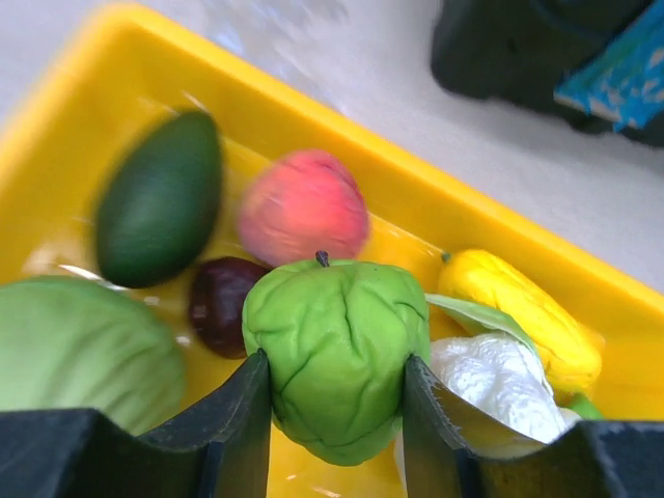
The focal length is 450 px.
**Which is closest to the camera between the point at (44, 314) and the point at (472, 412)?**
point at (472, 412)

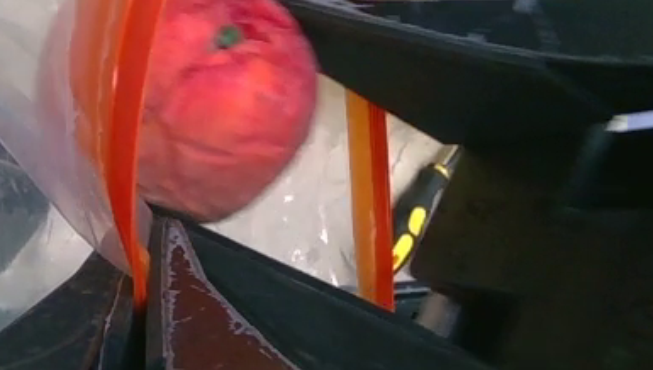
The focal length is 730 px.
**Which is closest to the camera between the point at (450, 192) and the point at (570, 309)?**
point at (570, 309)

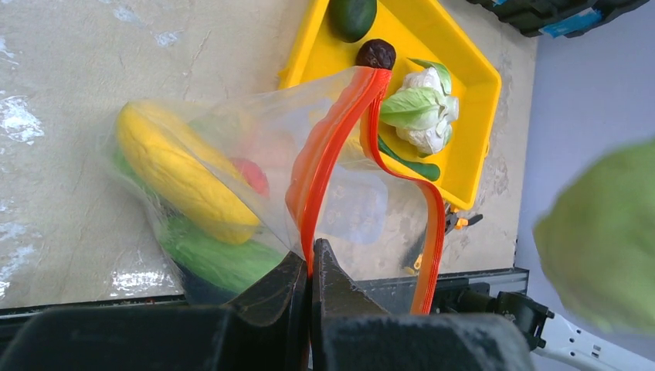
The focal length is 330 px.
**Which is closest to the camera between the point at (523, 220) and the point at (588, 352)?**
point at (588, 352)

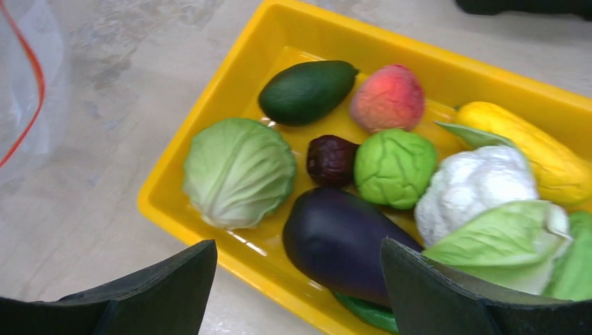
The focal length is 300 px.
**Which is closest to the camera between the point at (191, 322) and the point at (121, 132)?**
point at (191, 322)

